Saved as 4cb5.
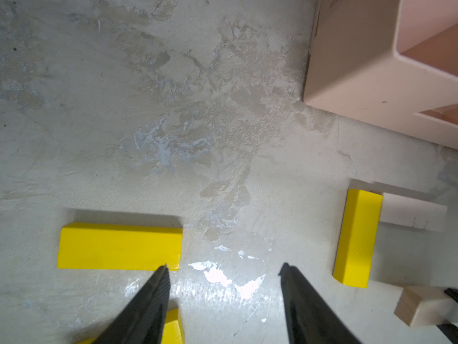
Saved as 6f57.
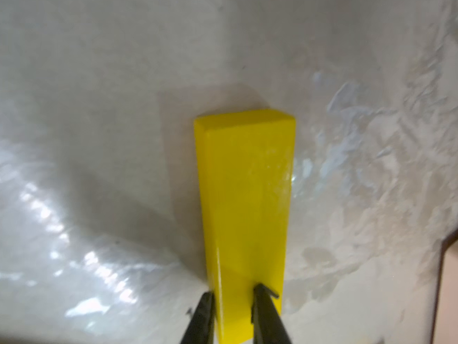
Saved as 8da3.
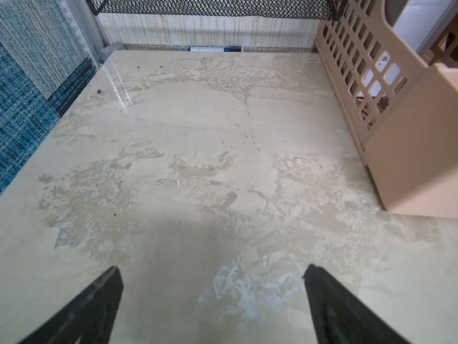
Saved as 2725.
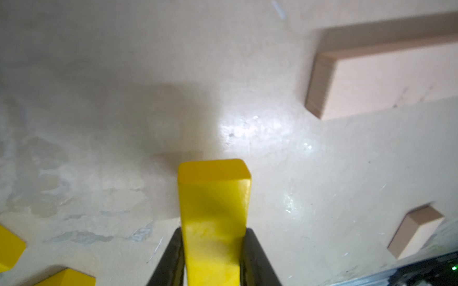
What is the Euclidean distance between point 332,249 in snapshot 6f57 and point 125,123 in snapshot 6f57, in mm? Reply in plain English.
~108 millimetres
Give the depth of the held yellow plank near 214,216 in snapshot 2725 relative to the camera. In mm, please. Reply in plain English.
74 millimetres, roughly.
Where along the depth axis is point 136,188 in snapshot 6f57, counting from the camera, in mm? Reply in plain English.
About 71 millimetres.
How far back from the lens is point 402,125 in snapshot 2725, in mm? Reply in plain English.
Close to 127 millimetres.
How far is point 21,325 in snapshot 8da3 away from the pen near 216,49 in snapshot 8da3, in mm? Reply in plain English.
roughly 424 millimetres
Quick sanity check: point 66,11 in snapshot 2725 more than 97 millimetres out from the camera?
no
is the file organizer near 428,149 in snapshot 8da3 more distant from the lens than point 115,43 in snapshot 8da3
no
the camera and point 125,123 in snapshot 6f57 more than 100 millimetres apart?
no
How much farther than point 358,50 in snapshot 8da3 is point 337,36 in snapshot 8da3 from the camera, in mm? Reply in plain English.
Roughly 45 millimetres.
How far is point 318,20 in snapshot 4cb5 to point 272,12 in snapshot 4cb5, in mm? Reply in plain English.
Around 48 millimetres, point to point.
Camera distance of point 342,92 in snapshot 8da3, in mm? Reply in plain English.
266 millimetres or so.
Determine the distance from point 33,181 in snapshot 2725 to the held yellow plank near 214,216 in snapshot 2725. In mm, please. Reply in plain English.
Best guess: 102 millimetres.
